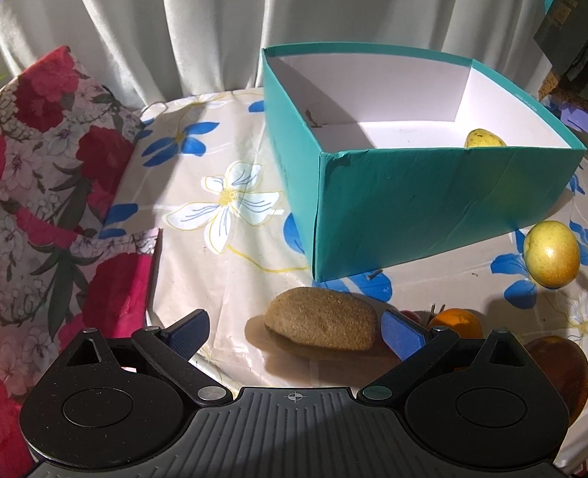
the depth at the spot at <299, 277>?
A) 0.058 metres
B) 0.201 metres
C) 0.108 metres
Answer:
B
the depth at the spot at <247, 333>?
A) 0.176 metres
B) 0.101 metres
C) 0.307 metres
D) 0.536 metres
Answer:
A
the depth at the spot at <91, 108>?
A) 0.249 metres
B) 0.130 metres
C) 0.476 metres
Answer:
A
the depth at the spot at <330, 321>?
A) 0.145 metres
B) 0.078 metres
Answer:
A
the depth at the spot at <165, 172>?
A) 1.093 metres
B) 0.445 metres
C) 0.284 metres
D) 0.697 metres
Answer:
C
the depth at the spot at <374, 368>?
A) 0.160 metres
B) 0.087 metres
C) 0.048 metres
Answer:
A
